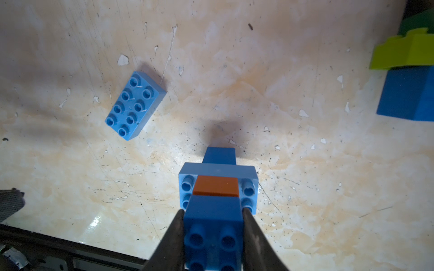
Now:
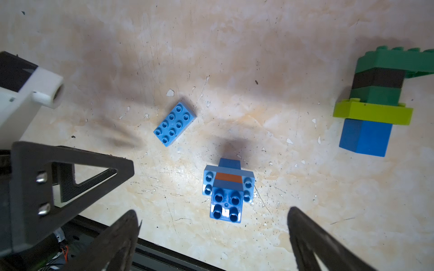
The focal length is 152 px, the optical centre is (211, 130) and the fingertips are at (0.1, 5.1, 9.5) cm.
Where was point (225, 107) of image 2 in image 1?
[206, 73]
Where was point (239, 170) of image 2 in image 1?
[234, 167]
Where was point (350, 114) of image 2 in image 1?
[409, 58]
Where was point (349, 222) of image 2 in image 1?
[384, 213]
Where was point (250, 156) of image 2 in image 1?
[248, 140]
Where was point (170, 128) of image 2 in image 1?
[127, 113]
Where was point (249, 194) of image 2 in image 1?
[251, 202]
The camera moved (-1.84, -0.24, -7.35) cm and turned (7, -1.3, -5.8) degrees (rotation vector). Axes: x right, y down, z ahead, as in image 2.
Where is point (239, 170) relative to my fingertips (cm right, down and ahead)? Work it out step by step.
Same point in image 1: (234, 167)
Lens distortion: small
Without the rotation = (234, 167) rotated by (-7, 1.3, 5.8) degrees = (234, 190)
Disparity in y = 190 - 170 = 20 px
Pixels from centre = 190 - 130 = 60 px
Depth = (focal length * move down - pixels from centre * move ahead) / disparity = (152 * (-0.24) - 60 * (-7.35)) / 20 = (-36.48 - (-441)) / 20 = 404.52 / 20 = 20.2 cm
Right of the camera: about 3.7 cm
Down from the camera: about 4.9 cm
Offset = (right, down, depth) - fingertips = (3.7, 4.9, 20.2) - (0.1, 5.1, 9.5) = (3.6, -0.2, 10.7) cm
Between the fingers? no
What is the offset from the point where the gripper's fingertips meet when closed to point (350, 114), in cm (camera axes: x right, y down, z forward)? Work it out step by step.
Same point in image 1: (409, 58)
Lens distortion: small
Without the rotation = (409, 58) rotated by (-7, 1.3, 5.8) degrees = (415, 98)
Disparity in x = 415 - 350 = 65 px
Pixels from centre = 415 - 211 = 204 px
Depth = (focal length * move right - pixels from centre * move ahead) / disparity = (152 * (-1.84) - 204 * (-7.35)) / 65 = (-279.68 - (-1499.4)) / 65 = 1219.72 / 65 = 18.8 cm
Right of the camera: about 17.2 cm
Down from the camera: about -1.8 cm
Offset = (right, down, depth) - fingertips = (17.2, -1.8, 18.8) - (0.1, 5.1, 9.5) = (17.1, -6.9, 9.3) cm
Between the fingers? no
